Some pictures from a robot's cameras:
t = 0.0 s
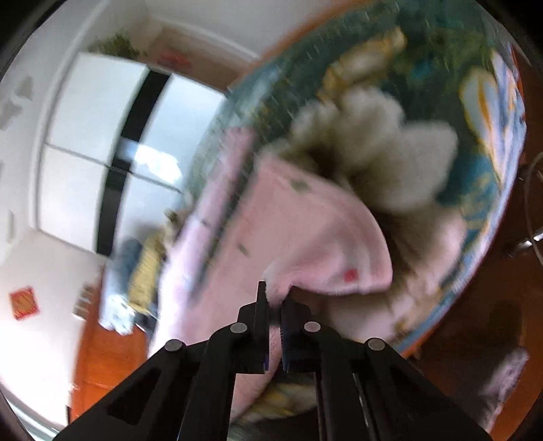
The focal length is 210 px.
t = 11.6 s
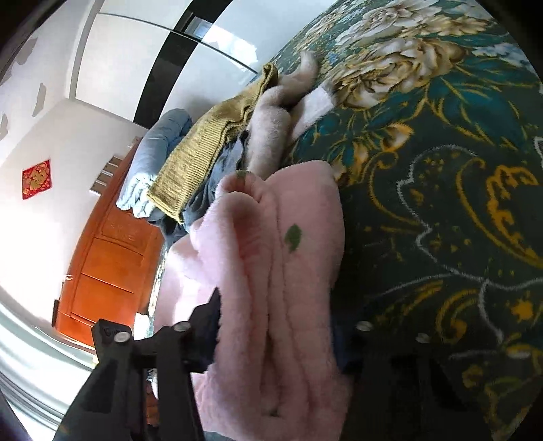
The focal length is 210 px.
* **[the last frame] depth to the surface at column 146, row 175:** 94.1 centimeters.
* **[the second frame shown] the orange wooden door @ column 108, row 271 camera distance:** 97.1 centimeters.
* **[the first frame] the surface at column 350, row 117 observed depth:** 13.6 centimeters.
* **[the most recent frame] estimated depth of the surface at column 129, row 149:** 151.2 centimeters.
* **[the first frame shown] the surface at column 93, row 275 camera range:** 158.8 centimeters.
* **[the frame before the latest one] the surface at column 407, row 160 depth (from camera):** 9.2 centimeters.
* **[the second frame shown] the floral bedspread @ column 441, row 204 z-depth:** 8.9 centimeters.
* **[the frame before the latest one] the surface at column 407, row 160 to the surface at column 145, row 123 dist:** 207.9 centimeters.
